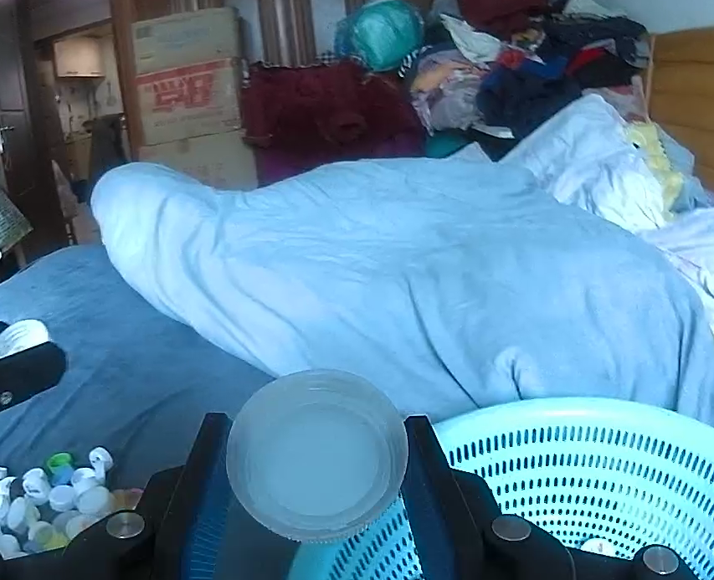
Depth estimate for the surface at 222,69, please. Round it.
171 cm

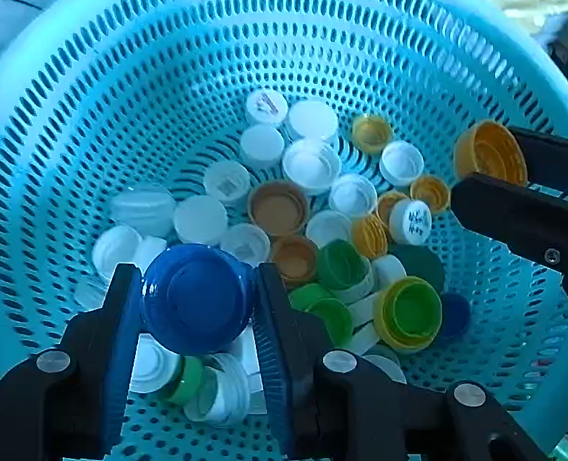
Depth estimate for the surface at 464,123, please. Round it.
30 cm

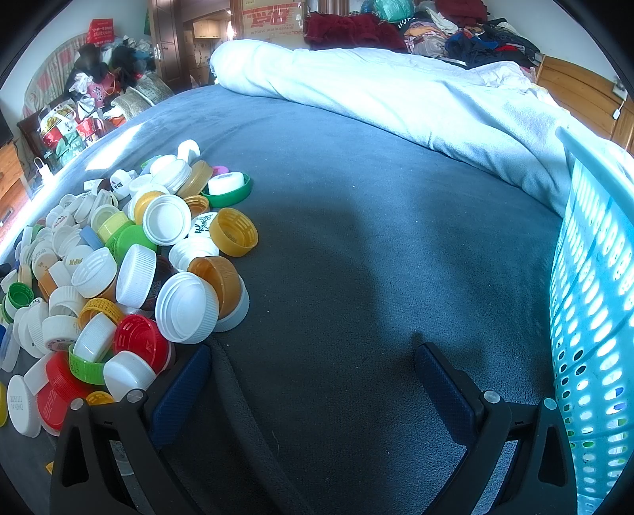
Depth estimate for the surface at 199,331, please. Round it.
9 cm

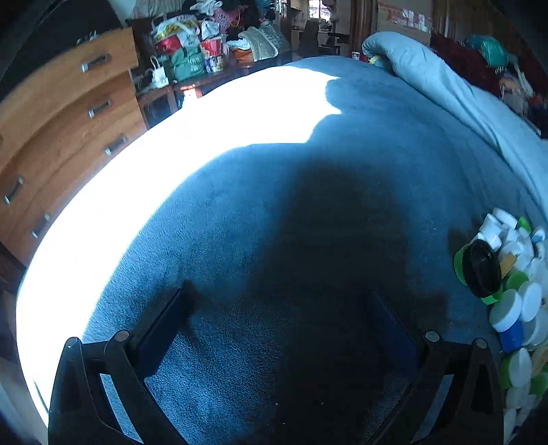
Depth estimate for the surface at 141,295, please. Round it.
9 cm

